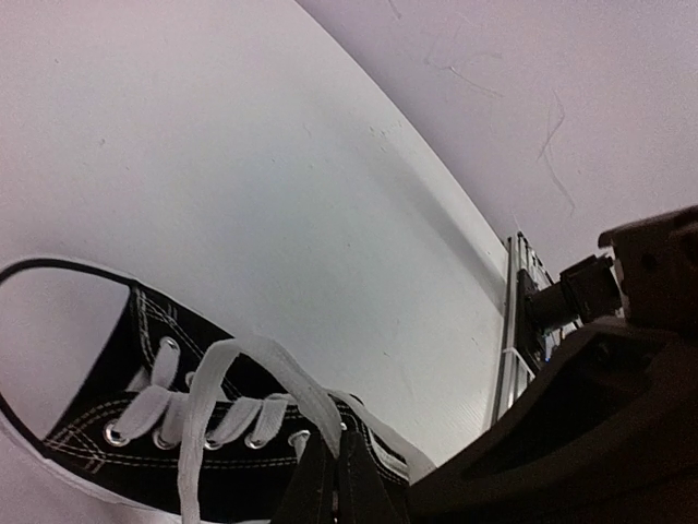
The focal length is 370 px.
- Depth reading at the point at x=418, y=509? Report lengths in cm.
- The estimated depth of the point at x=418, y=509 from the camera is 6.9 cm.
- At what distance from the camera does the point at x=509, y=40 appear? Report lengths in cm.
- In this image, the depth of the point at x=509, y=40 is roughly 48.0 cm.
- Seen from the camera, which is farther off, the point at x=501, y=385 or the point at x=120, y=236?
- Between the point at x=501, y=385 and the point at x=120, y=236, the object deeper in the scene is the point at x=501, y=385.
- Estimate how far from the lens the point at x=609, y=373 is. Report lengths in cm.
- The distance between the lens and the point at x=609, y=373 is 7.9 cm.
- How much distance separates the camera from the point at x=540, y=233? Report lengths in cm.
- From where the picture was taken, the point at x=540, y=233 is about 61.6 cm away.
